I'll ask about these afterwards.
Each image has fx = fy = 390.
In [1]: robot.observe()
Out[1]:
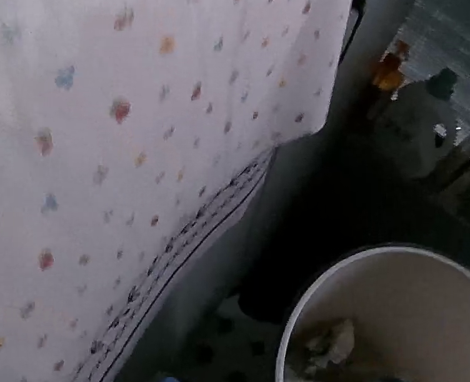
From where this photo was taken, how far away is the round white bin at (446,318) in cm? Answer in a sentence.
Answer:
The round white bin at (446,318) lies at roughly 33.9 cm from the camera.
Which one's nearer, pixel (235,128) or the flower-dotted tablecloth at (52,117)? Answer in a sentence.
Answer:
Comparing how far pixel (235,128) and the flower-dotted tablecloth at (52,117) are from the camera, the nearer is the flower-dotted tablecloth at (52,117).
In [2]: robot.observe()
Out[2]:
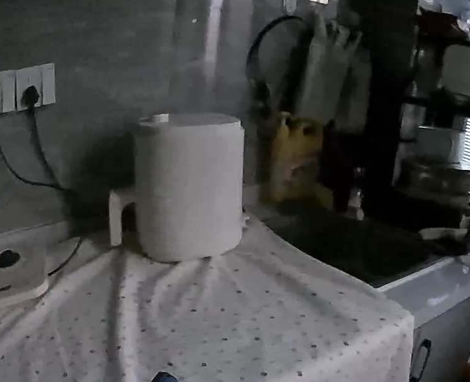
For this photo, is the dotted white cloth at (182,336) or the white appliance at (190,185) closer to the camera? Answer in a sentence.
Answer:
Of the white appliance at (190,185) and the dotted white cloth at (182,336), the one nearer the lens is the dotted white cloth.
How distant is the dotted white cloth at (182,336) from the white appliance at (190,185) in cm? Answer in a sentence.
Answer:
The white appliance at (190,185) and the dotted white cloth at (182,336) are 26.4 cm apart.
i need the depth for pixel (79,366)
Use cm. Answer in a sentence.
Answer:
Seen from the camera, pixel (79,366) lies at a depth of 45.3 cm.
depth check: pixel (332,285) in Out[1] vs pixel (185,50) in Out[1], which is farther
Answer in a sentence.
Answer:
From the camera's viewpoint, the farther of pixel (332,285) in Out[1] and pixel (185,50) in Out[1] is pixel (332,285) in Out[1].
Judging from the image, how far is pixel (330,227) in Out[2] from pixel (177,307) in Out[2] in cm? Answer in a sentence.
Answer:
Measured point to point, pixel (330,227) in Out[2] and pixel (177,307) in Out[2] are 54.2 cm apart.
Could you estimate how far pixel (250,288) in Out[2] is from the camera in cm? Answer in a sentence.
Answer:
Pixel (250,288) in Out[2] lies at roughly 63.4 cm from the camera.
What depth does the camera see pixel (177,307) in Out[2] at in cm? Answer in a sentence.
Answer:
Pixel (177,307) in Out[2] appears at a camera distance of 58.4 cm.
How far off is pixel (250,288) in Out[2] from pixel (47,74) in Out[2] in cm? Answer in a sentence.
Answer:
The distance separating pixel (47,74) in Out[2] and pixel (250,288) in Out[2] is roughly 60.2 cm.
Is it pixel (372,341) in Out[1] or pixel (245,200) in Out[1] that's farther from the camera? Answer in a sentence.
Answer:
Comparing pixel (245,200) in Out[1] and pixel (372,341) in Out[1], the more distant object is pixel (372,341) in Out[1].
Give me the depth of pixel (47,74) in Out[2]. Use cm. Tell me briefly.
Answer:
Pixel (47,74) in Out[2] is at a depth of 71.6 cm.
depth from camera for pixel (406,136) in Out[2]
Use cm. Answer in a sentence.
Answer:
The camera is separated from pixel (406,136) in Out[2] by 99.9 cm.
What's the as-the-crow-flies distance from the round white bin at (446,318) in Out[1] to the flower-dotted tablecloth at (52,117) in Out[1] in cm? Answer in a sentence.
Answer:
From the round white bin at (446,318) in Out[1] to the flower-dotted tablecloth at (52,117) in Out[1] it is 39.1 cm.
